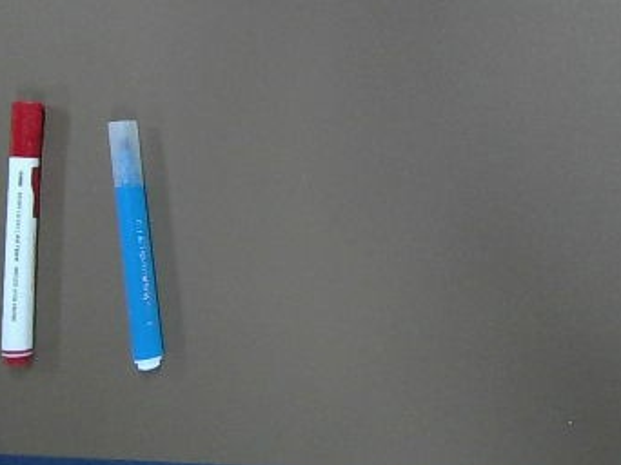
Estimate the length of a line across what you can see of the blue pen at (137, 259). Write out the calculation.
True size ≈ 13.4 cm
Endpoints: (123, 120), (149, 370)
Apparent size = √((149 − 123)² + (370 − 120)²) = 251 px
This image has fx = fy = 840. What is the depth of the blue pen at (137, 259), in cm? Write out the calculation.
Distance = focal length × true size / apparent size = 840 × 13.4 / 251 = 44.8 cm
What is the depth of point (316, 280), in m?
0.444
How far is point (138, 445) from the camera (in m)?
0.456
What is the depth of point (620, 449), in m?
0.421
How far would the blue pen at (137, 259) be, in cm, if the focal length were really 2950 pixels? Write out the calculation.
Distance = focal length × true size / apparent size = 2950 × 13.4 / 251 = 157.5 cm
